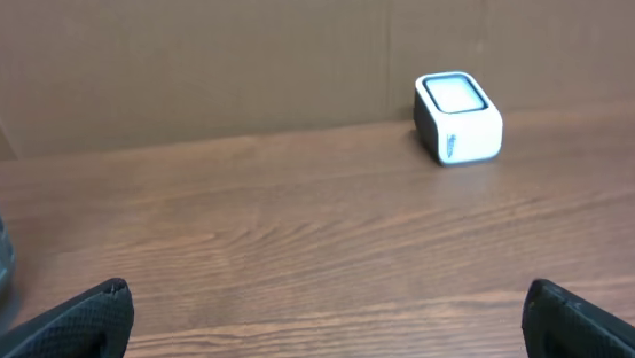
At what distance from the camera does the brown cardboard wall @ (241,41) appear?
55.2 centimeters
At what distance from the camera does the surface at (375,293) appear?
32.1 centimeters
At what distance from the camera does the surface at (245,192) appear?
47.3 centimeters
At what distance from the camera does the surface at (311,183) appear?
48.1 centimeters
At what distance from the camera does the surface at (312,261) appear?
36.0 centimeters
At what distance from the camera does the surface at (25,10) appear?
51.3 centimeters
